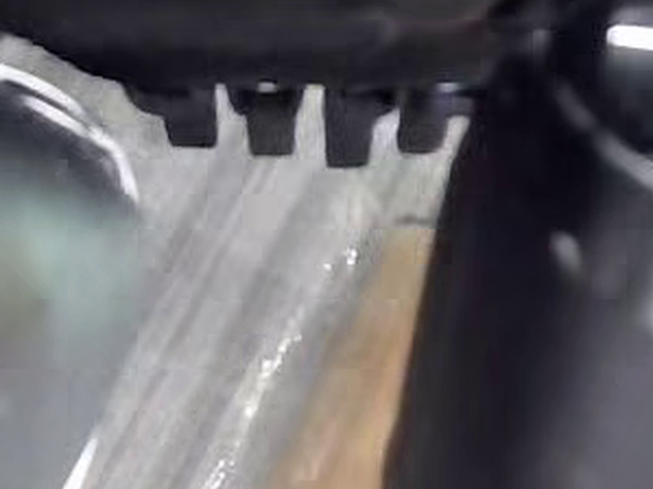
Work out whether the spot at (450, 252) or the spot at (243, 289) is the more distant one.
The spot at (243, 289).

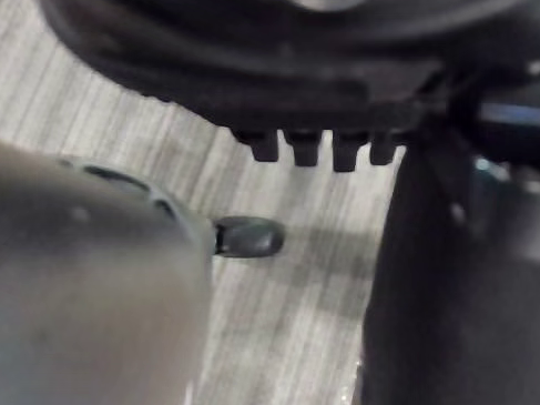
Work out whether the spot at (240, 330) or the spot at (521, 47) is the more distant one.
The spot at (240, 330).

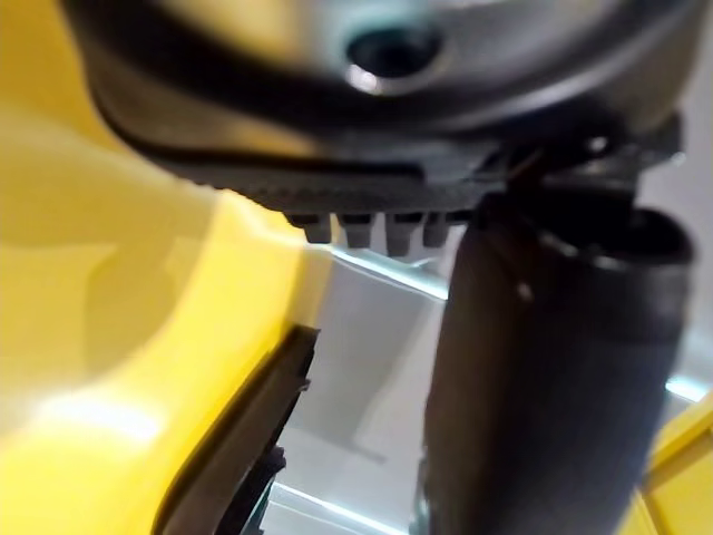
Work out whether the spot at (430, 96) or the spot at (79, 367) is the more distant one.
The spot at (79, 367).

